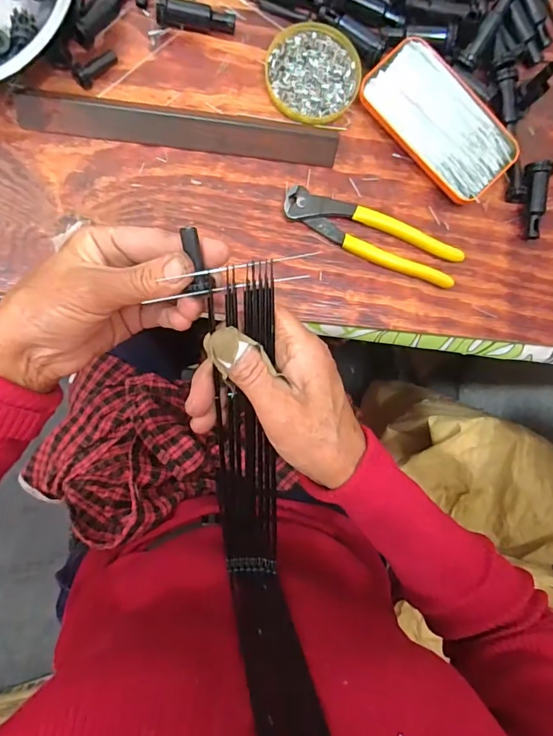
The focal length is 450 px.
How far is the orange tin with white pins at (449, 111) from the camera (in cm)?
40.3
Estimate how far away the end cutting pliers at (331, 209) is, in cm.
40.0
